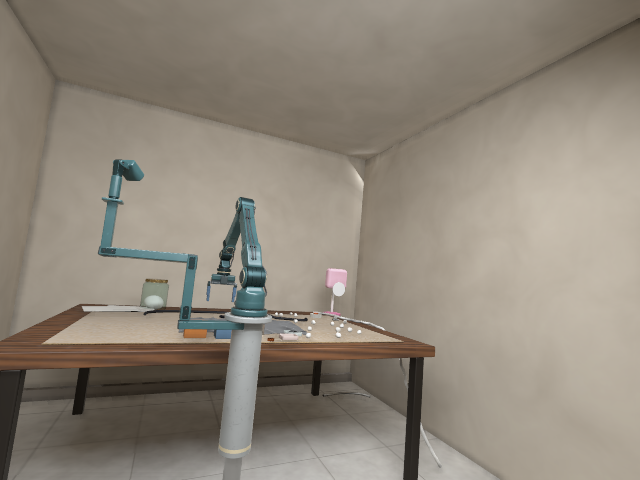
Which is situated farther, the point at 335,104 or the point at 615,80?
the point at 335,104

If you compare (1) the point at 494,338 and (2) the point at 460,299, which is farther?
(2) the point at 460,299

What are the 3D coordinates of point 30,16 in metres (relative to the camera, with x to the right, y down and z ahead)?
(-1.700, -1.312, 1.919)

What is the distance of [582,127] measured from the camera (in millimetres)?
1740

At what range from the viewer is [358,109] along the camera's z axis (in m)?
2.65

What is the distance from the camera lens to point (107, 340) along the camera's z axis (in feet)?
4.44

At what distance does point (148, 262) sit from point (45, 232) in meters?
0.75

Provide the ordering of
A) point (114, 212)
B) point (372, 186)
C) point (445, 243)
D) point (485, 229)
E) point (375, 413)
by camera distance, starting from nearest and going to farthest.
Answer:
point (114, 212) → point (485, 229) → point (445, 243) → point (375, 413) → point (372, 186)

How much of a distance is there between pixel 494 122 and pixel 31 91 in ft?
10.43

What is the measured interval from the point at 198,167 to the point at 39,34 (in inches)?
51.55

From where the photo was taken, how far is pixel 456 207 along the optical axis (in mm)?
2458

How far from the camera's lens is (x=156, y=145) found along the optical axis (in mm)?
2872

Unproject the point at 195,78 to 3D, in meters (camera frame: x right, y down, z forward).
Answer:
(-0.919, -1.192, 2.412)

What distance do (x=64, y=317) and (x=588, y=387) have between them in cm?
272.4

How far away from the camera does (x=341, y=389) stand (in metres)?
3.20

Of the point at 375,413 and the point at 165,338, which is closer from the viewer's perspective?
the point at 165,338

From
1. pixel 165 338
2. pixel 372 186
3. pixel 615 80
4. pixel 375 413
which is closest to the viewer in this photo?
pixel 165 338

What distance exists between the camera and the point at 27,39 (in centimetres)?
209.3

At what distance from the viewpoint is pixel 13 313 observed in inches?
94.68

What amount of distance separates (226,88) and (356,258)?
210.6 centimetres

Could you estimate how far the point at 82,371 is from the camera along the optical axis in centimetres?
226.3

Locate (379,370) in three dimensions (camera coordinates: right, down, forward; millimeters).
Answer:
(557, 1223, 3062)

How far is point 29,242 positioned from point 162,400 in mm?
1574
